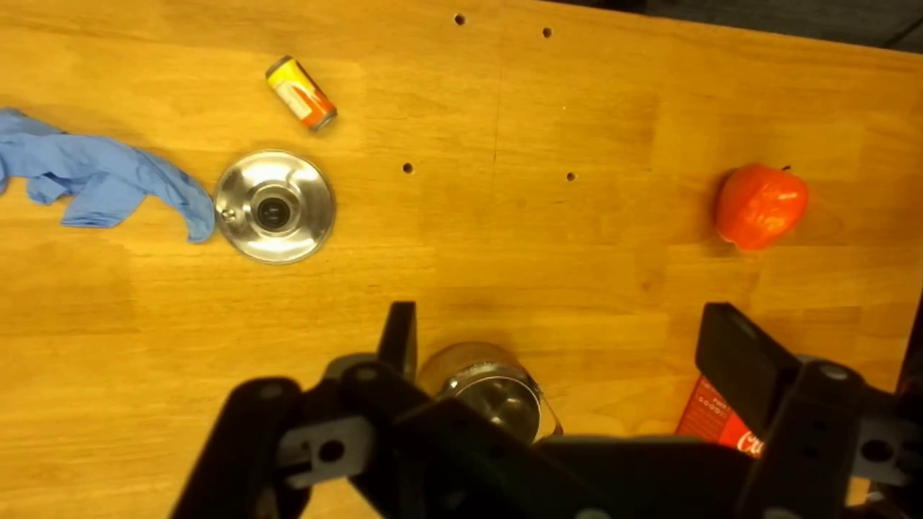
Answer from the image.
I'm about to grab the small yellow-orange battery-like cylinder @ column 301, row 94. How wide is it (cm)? Maybe 2.8 centimetres.
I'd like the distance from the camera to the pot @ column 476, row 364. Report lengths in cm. I'd say 47.5 centimetres.
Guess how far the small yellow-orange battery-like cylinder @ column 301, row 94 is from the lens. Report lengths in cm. The depth is 40.4 centimetres.
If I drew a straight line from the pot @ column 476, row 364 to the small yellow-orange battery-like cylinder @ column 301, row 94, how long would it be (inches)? Best guess: 10.5 inches.
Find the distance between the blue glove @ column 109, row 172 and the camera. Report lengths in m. About 0.398 metres from the camera.
